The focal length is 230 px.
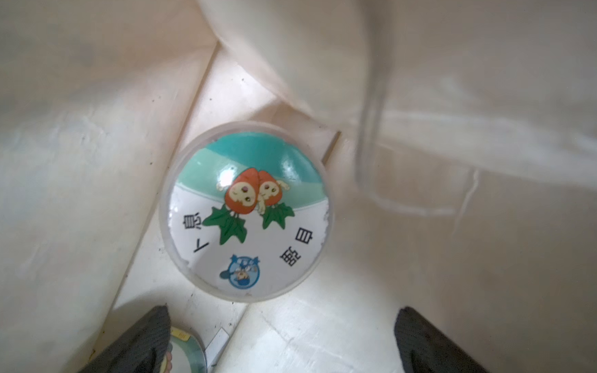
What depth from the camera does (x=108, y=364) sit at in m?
0.061

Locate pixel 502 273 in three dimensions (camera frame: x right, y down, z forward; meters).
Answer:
(0.119, 0.048, 0.146)

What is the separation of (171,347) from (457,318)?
0.192 metres

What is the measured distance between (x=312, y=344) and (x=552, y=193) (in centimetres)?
17.4

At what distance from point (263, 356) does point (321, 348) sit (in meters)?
0.046

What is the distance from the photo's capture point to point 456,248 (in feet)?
0.517

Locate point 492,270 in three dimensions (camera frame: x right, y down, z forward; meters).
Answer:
(0.116, 0.047, 0.148)

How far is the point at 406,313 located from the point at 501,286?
9.4 centimetres

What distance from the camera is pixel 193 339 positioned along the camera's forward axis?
172 millimetres

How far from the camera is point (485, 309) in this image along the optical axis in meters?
0.145

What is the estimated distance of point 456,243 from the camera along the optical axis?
0.158 m

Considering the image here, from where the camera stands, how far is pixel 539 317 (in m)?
0.136

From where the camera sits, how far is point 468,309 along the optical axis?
14.8cm

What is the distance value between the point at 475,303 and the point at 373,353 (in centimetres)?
6.9

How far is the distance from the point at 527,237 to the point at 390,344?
102 millimetres

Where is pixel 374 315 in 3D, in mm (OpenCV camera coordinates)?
(52, 83, 164)

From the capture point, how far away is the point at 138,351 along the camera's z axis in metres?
0.071

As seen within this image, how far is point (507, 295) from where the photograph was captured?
0.143 metres
